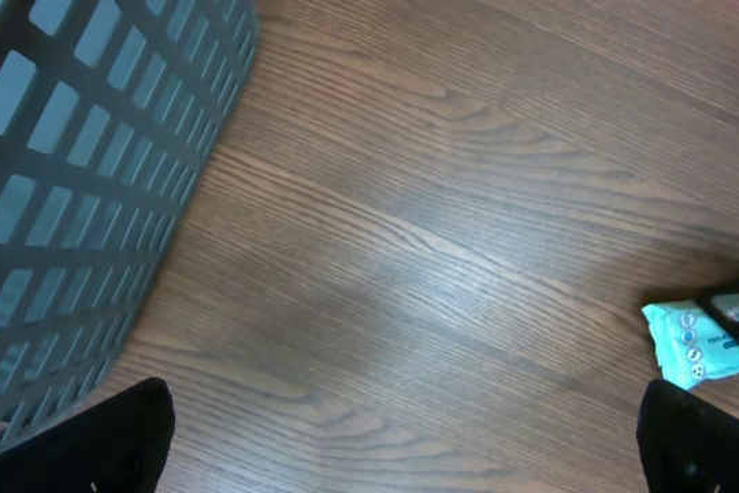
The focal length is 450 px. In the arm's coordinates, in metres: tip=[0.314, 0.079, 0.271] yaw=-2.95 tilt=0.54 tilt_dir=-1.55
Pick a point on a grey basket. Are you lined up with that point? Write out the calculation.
Grey basket: at (103, 80)
Spot straight below the gripper: (362, 313)
Error right in the picture ≈ -0.113 m
Error up in the picture ≈ 0.107 m
Picture right, in the arm's axes = (cos(yaw), sin(yaw)) = (cos(-2.95), sin(-2.95)) = (-0.982, -0.190)
Picture up, in the arm's axes = (-sin(yaw), cos(yaw)) = (0.190, -0.982)
Move = error right × picture right + error up × picture up = -0.113 × (-0.982, -0.190) + 0.107 × (0.190, -0.982) = (0.131, -0.084) m
Goal = tip + move = (0.314, 0.079) + (0.131, -0.084) = (0.445, -0.005) m
Length of the move = √(0.131² + (-0.084)²) = 0.156 m
Lined up (within 0.02 m)? 0.156 ≥ 0.02, so no
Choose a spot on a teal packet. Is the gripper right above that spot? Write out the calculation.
Teal packet: at (699, 354)
Spot straight below the gripper: (362, 313)
Error right in the picture ≈ 0.267 m
Error up in the picture ≈ -0.029 m
Picture right, in the arm's axes = (cos(yaw), sin(yaw)) = (cos(-2.95), sin(-2.95)) = (-0.982, -0.190)
Picture up, in the arm's axes = (-sin(yaw), cos(yaw)) = (0.190, -0.982)
Move = error right × picture right + error up × picture up = 0.267 × (-0.982, -0.190) + (-0.029) × (0.190, -0.982) = (-0.268, -0.022) m
Goal = tip + move = (0.314, 0.079) + (-0.268, -0.022) = (0.046, 0.057) m
Length of the move = √((-0.268)² + (-0.022)²) = 0.269 m
Lined up (within 0.02 m)? 0.269 ≥ 0.02, so no
